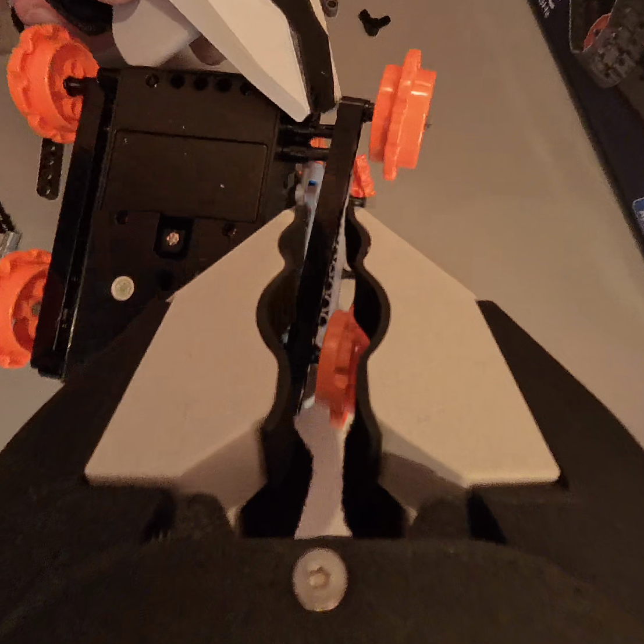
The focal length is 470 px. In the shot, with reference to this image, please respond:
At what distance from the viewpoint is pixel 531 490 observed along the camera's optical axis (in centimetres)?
6.6

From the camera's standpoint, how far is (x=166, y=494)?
6.6cm

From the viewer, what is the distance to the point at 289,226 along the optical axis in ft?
0.384

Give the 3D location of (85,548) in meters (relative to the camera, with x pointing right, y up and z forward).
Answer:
(-0.028, -0.026, 0.060)

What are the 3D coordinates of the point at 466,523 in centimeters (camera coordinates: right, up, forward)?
(1.8, -2.4, 6.2)

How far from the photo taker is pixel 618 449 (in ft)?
0.230

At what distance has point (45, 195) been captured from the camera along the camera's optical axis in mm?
240

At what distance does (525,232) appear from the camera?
0.266 meters

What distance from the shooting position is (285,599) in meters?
0.053

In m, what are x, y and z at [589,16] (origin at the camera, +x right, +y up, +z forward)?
(0.145, 0.167, 0.229)

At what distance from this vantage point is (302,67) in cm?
13.1

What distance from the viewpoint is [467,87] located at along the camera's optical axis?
0.856 ft
